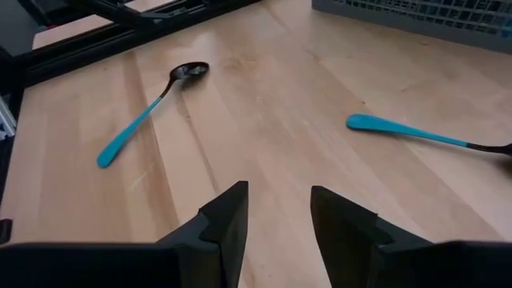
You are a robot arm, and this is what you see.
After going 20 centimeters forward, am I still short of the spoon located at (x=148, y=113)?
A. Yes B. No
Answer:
A. Yes
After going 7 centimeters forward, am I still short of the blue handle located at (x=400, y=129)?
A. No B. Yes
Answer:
B. Yes
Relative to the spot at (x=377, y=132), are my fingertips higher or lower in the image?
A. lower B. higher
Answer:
A. lower
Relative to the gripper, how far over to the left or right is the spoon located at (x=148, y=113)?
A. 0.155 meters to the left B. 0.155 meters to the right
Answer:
A. 0.155 meters to the left
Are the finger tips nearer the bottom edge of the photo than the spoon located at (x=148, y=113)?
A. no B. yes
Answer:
B. yes
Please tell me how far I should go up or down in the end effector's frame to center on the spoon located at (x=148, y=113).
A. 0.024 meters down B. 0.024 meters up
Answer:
A. 0.024 meters down
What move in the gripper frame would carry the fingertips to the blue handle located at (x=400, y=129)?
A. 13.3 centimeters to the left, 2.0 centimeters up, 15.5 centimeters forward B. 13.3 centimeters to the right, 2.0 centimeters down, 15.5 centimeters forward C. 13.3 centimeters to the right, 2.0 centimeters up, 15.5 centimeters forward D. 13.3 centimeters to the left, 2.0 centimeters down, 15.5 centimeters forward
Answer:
B. 13.3 centimeters to the right, 2.0 centimeters down, 15.5 centimeters forward
